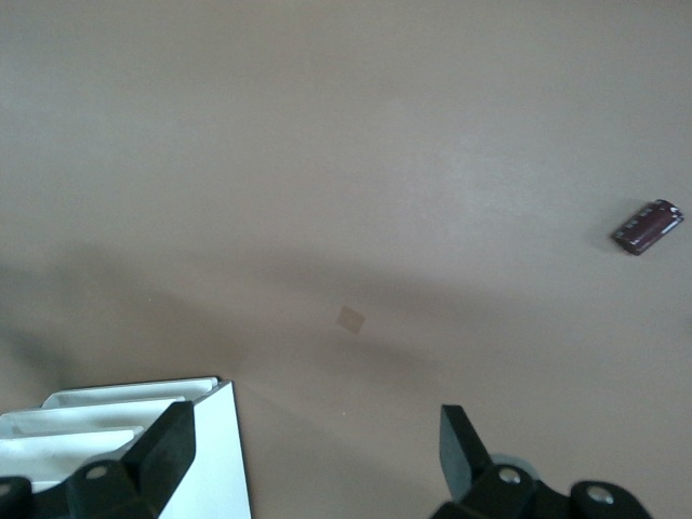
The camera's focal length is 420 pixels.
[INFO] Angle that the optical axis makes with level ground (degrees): 76 deg
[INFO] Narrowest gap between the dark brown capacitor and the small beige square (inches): 10.6 inches
